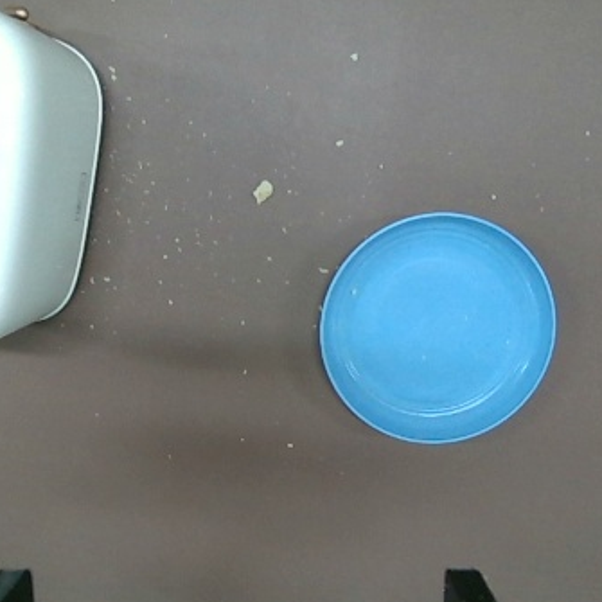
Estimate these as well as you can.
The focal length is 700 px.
<question>If the gripper fingers can only open to 80 millimetres, is the blue plate at pixel 435,335 narrow enough to fit between them? Write 1 for yes and 0 for no.</question>
<answer>0</answer>
<question>Should the blue plate at pixel 435,335 go left or right if it is to be horizontally centred in this photo?</question>
<answer>left</answer>
